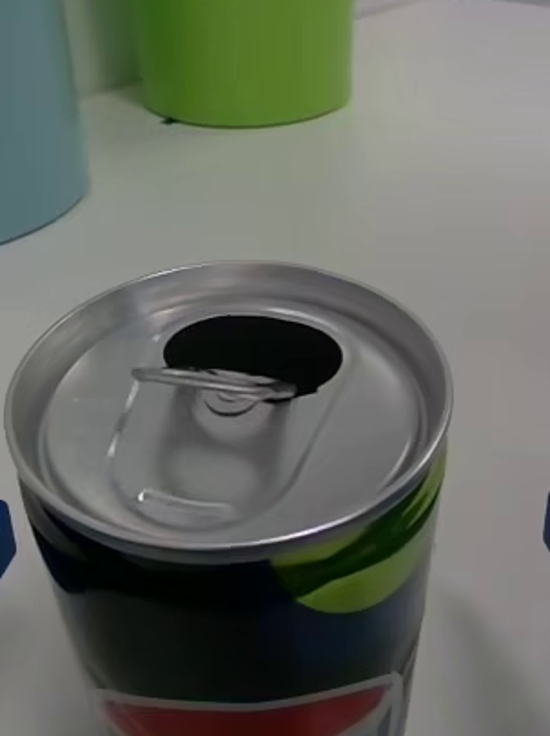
Prompt: is the point at [278, 444] more distant from the lens than the point at [86, 248]
Response: no

Prompt: Is the distance from the camera to the point at [278, 106] greater than the distance to the point at [345, 704]?
Response: yes

Prompt: Please compare the point at [178, 564] and the point at [53, 615] and say which is nearer to the camera.
Response: Pretty sure it's the point at [178, 564].

Prompt: How far from the camera would you say the point at [129, 689] is?
Response: Around 0.086 metres.

